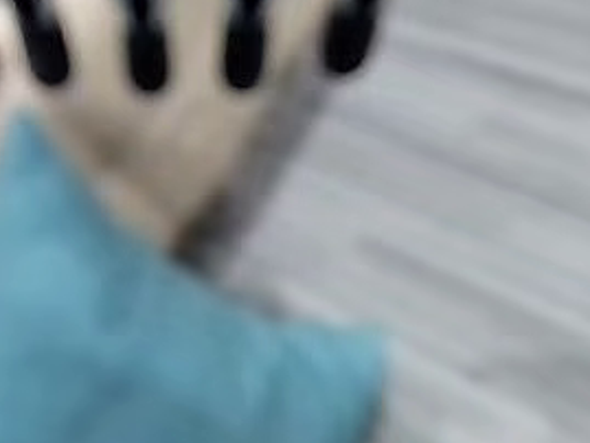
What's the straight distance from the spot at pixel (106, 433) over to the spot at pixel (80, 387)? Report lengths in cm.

2.9 centimeters.

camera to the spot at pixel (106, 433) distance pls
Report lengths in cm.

35.0 centimeters.

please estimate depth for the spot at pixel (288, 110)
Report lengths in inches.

28.1 inches.

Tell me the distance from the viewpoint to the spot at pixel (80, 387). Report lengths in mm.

340 millimeters.

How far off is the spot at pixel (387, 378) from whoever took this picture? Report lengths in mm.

587 millimeters.

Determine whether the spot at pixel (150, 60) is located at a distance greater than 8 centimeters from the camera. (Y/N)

Y.

